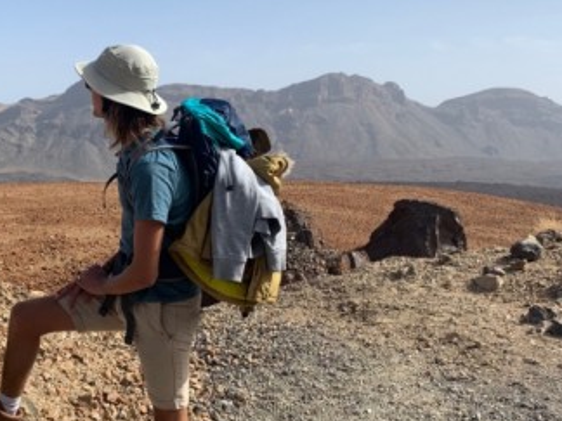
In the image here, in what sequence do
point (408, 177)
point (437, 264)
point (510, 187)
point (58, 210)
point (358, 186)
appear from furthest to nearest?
1. point (408, 177)
2. point (510, 187)
3. point (358, 186)
4. point (58, 210)
5. point (437, 264)

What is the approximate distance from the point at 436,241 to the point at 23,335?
334 inches

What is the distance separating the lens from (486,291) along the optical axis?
27.3ft

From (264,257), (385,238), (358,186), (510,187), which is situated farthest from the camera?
(510,187)

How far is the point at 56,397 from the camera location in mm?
4275

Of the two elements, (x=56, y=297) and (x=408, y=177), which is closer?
(x=56, y=297)

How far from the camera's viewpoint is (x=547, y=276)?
8626 millimetres

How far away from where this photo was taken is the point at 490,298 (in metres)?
8.11

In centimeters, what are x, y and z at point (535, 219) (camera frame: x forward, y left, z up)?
(2146, -572, -20)

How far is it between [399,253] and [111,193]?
13.2 meters

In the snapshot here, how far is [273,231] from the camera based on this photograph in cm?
265

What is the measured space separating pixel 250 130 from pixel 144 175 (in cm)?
51

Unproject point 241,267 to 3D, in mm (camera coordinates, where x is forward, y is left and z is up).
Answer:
(2554, 109, -160)

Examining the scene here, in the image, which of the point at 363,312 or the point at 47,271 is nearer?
the point at 363,312

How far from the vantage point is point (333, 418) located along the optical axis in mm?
5053

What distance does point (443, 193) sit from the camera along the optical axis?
2736 centimetres

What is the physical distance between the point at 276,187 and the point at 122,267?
1.81 feet

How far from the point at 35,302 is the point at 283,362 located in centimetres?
345

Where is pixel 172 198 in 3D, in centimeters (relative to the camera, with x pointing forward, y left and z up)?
(252, 30, 3)

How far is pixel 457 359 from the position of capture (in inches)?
252

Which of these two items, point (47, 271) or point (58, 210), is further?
point (58, 210)

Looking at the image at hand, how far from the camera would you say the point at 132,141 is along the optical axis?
2.63 metres

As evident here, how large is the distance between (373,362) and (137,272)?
397 cm
